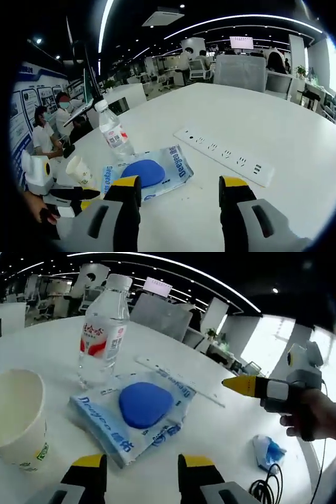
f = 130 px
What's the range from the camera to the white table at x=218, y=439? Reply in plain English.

About 0.222m.

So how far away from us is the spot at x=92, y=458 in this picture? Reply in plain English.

I'd say 0.075m.

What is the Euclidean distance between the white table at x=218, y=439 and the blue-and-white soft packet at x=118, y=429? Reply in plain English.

~0.182m

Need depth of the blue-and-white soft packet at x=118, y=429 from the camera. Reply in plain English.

Depth: 0.148m.

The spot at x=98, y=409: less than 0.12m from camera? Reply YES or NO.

NO.

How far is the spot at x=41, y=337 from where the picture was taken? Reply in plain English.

Depth: 0.265m.

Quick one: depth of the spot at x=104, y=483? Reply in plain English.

Maybe 0.058m.

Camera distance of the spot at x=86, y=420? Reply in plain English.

The spot at x=86, y=420 sits about 0.144m away.

